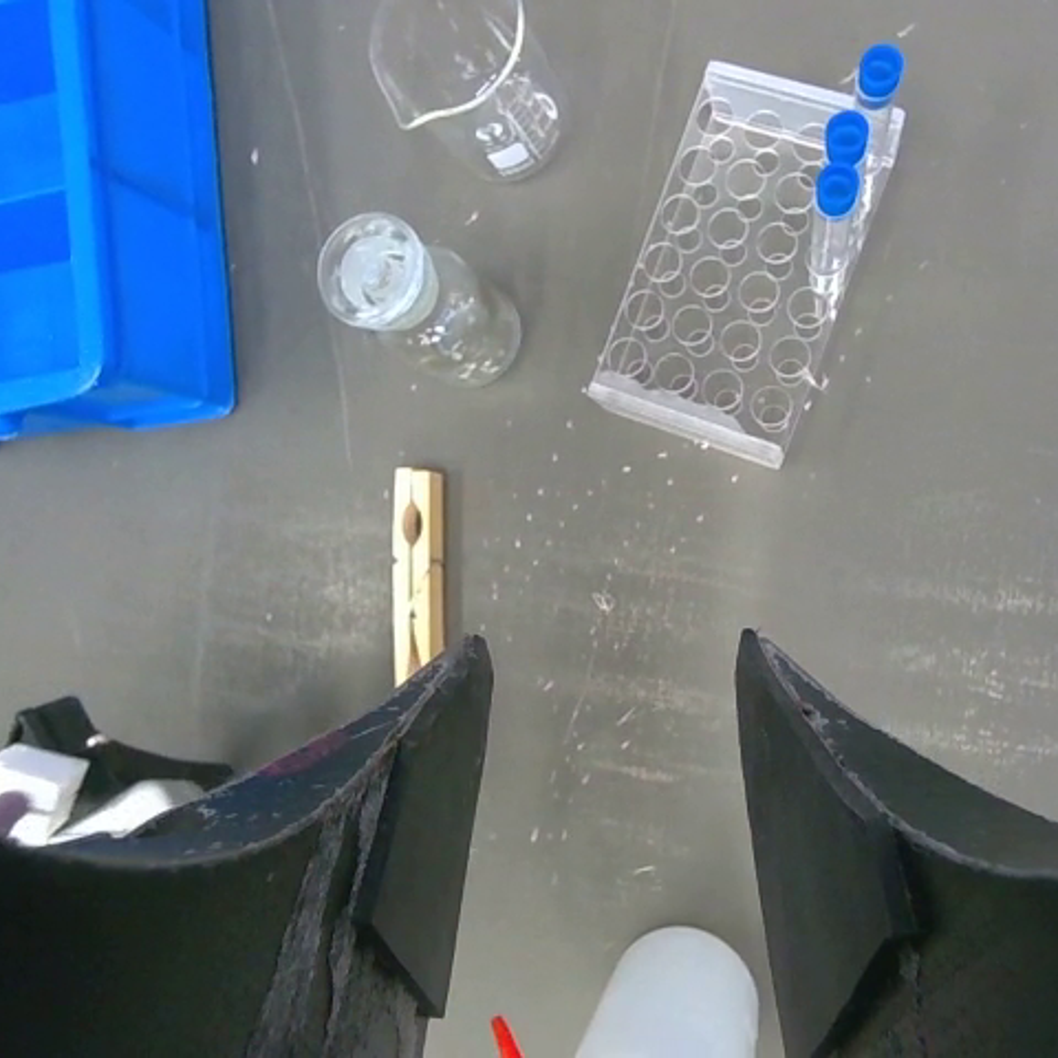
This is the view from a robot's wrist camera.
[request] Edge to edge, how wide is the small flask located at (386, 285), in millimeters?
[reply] 37 millimeters
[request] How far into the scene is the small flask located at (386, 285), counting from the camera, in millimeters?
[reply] 283 millimeters
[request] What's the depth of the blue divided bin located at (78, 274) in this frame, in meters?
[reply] 0.312 meters
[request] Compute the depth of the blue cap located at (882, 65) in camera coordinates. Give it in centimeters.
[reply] 25.5 centimeters
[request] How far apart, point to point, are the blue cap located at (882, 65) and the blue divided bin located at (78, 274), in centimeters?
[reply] 28.7 centimeters
